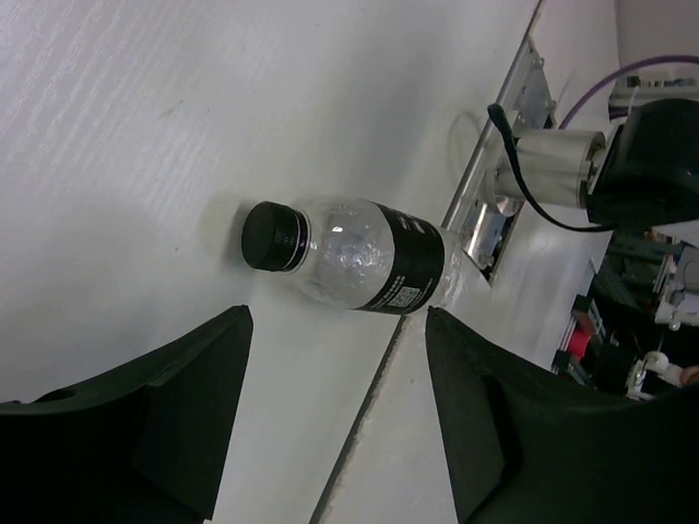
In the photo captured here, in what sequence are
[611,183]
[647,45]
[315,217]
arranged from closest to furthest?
[315,217]
[611,183]
[647,45]

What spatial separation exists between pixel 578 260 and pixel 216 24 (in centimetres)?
70.9

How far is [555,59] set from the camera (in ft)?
1.46

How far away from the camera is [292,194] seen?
0.23 metres

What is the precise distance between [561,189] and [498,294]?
160mm

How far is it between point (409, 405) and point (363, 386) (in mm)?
75

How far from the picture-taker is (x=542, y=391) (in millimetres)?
73

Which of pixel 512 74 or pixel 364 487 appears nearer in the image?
pixel 364 487

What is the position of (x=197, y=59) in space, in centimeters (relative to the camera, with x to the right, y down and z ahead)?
(-6.4, -8.4, 17.5)

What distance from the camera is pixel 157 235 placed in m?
0.18

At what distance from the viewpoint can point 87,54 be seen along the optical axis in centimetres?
14.7

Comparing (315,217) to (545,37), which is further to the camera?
(545,37)

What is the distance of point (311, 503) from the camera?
312mm

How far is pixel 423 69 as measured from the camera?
0.29 meters

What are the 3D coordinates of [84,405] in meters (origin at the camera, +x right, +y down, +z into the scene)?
(-0.040, 0.021, 0.063)

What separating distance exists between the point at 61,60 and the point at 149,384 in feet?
0.41

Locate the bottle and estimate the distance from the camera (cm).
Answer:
[350,257], 21.7 cm

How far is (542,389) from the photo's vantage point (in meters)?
0.07
